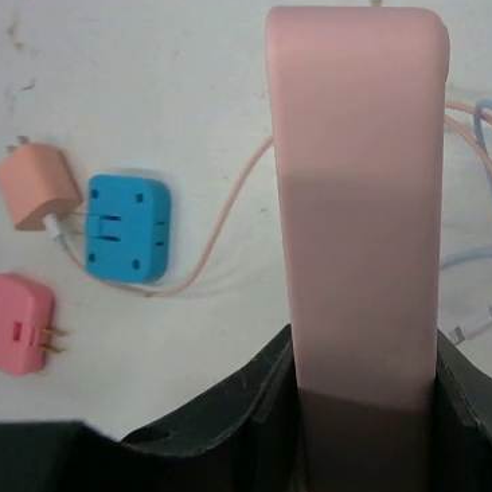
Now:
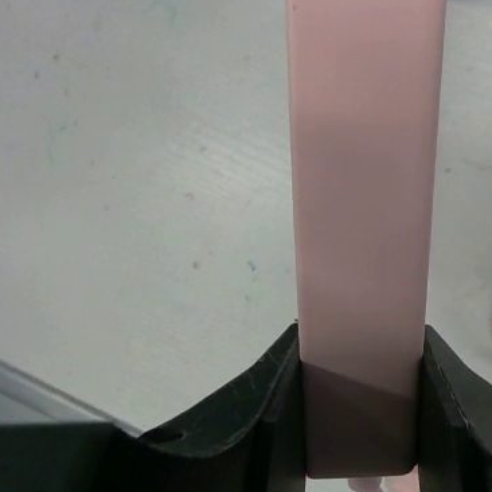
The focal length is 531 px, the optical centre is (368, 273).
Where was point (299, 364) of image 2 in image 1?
on the gripper
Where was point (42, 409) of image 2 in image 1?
out of view
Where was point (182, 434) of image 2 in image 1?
on the gripper
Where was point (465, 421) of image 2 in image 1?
on the gripper
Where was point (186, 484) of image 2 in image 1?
on the gripper
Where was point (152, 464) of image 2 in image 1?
on the gripper
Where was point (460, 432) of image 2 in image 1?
on the gripper
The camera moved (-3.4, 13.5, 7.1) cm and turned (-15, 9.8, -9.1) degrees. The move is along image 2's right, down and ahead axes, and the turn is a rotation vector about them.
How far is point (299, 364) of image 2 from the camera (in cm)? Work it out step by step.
Match in image 1: it moves with the camera, so can't triangulate
Estimated depth ≈ 11.3 cm
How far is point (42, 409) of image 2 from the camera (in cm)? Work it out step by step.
Match in image 1: out of view, so can't triangulate
Estimated depth ≈ 31.8 cm
